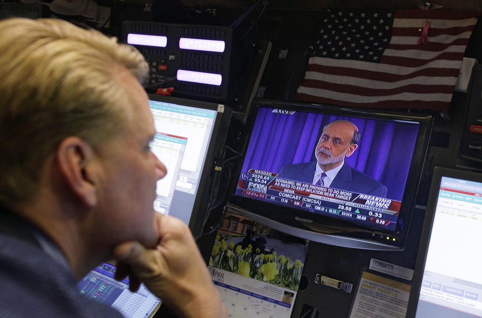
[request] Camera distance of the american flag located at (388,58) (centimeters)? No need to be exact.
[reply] It's 172 centimeters away.
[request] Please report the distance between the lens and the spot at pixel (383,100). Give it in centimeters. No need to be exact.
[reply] About 171 centimeters from the camera.
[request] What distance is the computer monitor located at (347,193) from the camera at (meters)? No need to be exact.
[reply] Estimated at 1.54 meters.
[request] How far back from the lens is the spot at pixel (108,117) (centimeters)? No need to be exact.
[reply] Roughly 104 centimeters from the viewpoint.
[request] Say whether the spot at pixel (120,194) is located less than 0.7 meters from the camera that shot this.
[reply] no
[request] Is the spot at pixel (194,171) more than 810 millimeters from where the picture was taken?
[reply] yes
